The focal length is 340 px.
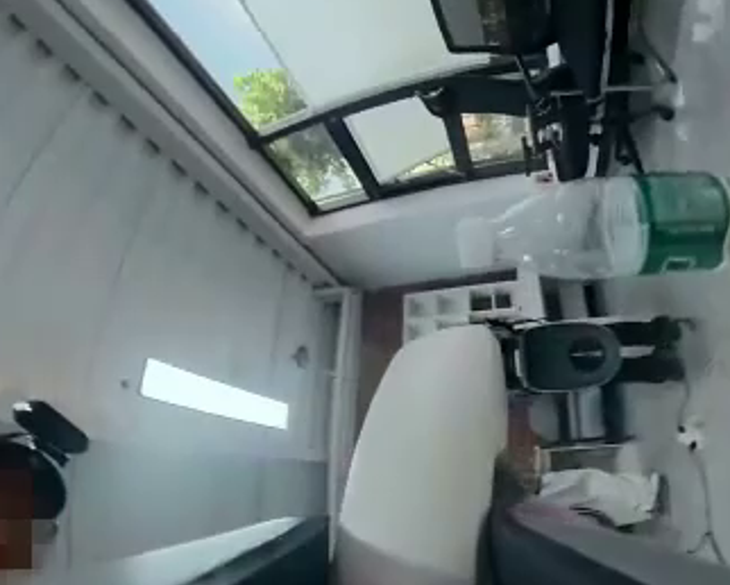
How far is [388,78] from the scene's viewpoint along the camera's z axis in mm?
2164

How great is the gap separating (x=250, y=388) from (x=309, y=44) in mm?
2517

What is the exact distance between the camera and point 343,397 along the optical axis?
328.9 centimetres

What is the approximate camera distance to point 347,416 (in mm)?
3300

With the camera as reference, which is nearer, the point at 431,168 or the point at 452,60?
the point at 452,60

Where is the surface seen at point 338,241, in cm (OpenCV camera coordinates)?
(-25.2, -49.3, 331.8)

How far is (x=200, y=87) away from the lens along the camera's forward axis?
2.198m

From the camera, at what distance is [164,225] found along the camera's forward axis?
86.74 inches

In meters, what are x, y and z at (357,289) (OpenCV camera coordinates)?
(-0.093, -0.043, 3.961)

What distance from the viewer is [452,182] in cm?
282.9

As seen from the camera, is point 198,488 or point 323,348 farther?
point 323,348

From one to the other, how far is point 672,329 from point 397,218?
2.206m

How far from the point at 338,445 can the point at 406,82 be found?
9.954 ft

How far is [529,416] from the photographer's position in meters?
2.680

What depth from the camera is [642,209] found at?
0.514 feet

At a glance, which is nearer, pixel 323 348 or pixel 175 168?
pixel 175 168

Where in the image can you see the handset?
(418, 461)

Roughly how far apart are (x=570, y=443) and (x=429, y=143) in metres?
2.654
